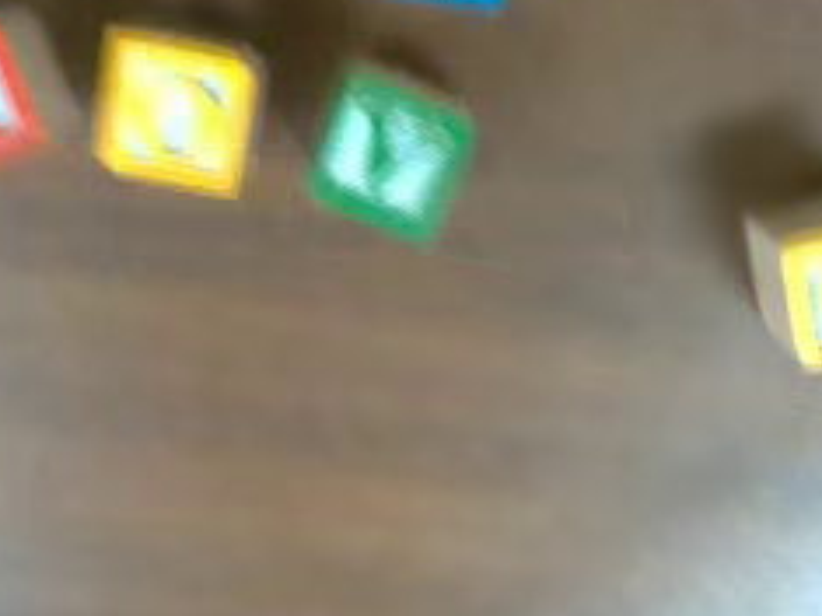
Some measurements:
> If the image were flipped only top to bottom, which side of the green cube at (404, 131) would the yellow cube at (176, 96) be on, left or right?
Left
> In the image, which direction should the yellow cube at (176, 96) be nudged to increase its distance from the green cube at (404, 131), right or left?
Left
